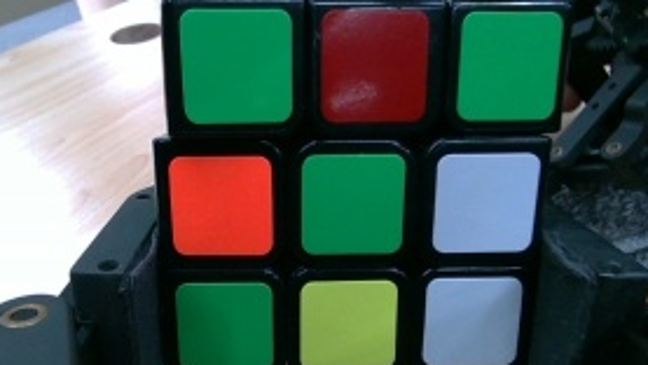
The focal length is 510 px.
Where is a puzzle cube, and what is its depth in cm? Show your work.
Location: (354, 181)
Opposite edges: (157, 184), (543, 184)
Apparent size = 543 − 157 = 386 px
True size ≈ 6.1 cm
Depth = focal length × true size / apparent size = 510 × 6.1 / 386 = 8.1 cm
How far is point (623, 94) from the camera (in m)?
0.20
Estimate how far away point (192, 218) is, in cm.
8.3
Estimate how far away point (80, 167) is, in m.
0.31
